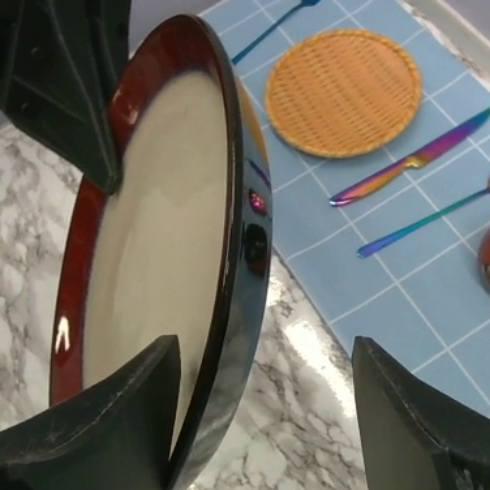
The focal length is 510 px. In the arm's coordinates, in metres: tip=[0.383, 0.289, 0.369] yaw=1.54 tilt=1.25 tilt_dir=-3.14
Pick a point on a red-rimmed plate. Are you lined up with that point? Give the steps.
Red-rimmed plate: at (168, 257)
Spot straight below the gripper: (268, 350)
Offset right in the picture: about -0.046 m
Offset up in the picture: about 0.049 m
Picture right, in the arm's axes = (cos(yaw), sin(yaw)) = (cos(1.54), sin(1.54)) = (0.031, 1.000)
Picture up, in the arm's axes = (-sin(yaw), cos(yaw)) = (-1.000, 0.031)
Move = offset right * picture right + offset up * picture up = -0.046 * (0.031, 1.000) + 0.049 * (-1.000, 0.031) = (-0.050, -0.044) m
Target = tip + move = (0.383, 0.289) + (-0.050, -0.044) = (0.333, 0.245) m
Length of the move = sqrt((-0.050)^2 + (-0.044)^2) = 0.067 m
Lined up (within 0.02 m)? 0.067 >= 0.02, so no
